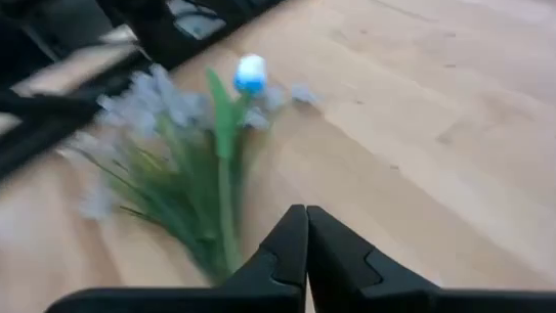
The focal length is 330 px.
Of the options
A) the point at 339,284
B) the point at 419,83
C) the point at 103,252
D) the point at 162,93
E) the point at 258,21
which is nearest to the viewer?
the point at 339,284

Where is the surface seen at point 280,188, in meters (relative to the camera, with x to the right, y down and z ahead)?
(0.002, 0.029, 0.294)

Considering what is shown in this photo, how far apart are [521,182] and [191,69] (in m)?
0.377

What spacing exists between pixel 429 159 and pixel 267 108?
0.554 feet

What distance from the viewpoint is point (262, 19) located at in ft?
1.533

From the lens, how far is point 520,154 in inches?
10.41

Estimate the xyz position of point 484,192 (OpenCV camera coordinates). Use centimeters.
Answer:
(15.9, 2.8, 25.3)

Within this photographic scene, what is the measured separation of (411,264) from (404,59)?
22.4cm

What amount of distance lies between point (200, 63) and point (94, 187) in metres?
0.202

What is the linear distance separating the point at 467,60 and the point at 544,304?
363 millimetres

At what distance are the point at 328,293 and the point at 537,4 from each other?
444 mm

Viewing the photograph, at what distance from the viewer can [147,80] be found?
407mm

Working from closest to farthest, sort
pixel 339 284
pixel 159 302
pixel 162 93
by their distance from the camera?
pixel 159 302, pixel 339 284, pixel 162 93

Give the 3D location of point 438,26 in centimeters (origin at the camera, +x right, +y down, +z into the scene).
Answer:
(18.4, -15.0, 37.8)

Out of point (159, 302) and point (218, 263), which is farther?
point (218, 263)

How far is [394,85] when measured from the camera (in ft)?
1.111

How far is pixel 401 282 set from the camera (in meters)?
0.059

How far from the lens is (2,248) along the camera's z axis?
32.1cm

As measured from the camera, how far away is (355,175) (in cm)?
28.6

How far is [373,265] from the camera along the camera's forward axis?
6.6 centimetres

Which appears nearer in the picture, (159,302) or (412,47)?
(159,302)

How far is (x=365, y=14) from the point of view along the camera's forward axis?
0.421 meters
